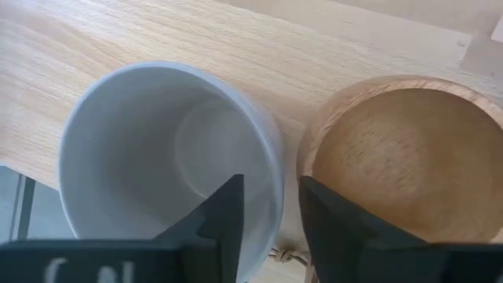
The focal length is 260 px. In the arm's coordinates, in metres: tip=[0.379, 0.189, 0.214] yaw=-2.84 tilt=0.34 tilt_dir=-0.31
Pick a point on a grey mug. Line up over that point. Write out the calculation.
Grey mug: pixel (170, 149)
Spot straight below the gripper: (275, 185)
Error right in the image ≈ -0.093 m
Error up in the image ≈ -0.002 m
Image right, in the arm's axes = (cos(yaw), sin(yaw)) = (cos(-2.84), sin(-2.84)) = (-0.955, -0.297)
Image up, in the arm's axes = (-sin(yaw), cos(yaw)) = (0.297, -0.955)
Move = error right × image right + error up × image up = -0.093 × (-0.955, -0.297) + (-0.002) × (0.297, -0.955) = (0.088, 0.030) m
Goal = tip + move = (0.379, 0.189) + (0.088, 0.030) = (0.467, 0.219) m
Length of the move = √(0.088² + 0.030²) = 0.093 m
Already lined up (within 0.02 m)? 0.093 ≥ 0.02, so no
